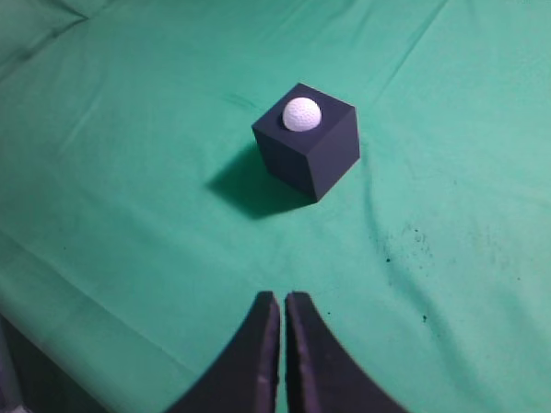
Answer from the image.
dist the cube at [314, 148] to the ball at [303, 114]? [centimetres] Leave out the unit. Answer: 4.0
What is the true 3D distance from point [240, 90] to point [210, 213]? [centimetres] Leave out the unit. Answer: 21.8
From where the camera stands, is point [241, 383] or the ball at [303, 114] closer? Answer: point [241, 383]
How much farther away does point [240, 90] sit than the cube at [314, 148]? [centimetres] Leave out the unit. Answer: 20.8
From where this photo was taken, how far away is point [523, 371]? [centimetres] Leave out the unit. Answer: 37.2
What's the depth to point [210, 213]? [centimetres] Leave out the unit. Answer: 53.6
